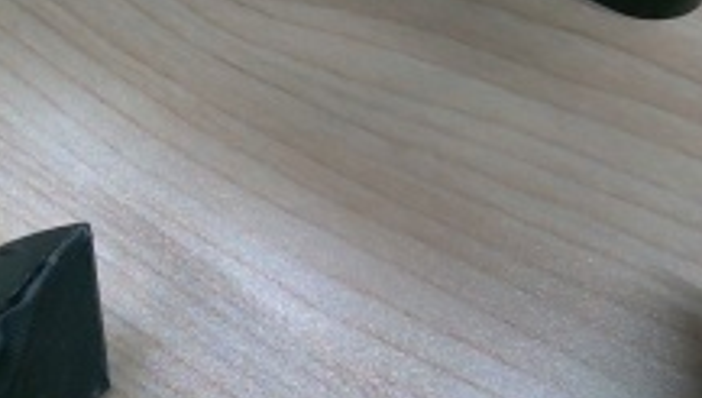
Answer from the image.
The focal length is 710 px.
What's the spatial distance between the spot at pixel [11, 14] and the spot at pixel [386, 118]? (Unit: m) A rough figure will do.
0.07m
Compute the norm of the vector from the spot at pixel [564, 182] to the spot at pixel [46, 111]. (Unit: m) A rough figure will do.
0.09m
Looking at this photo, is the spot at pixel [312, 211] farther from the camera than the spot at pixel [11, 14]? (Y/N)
N
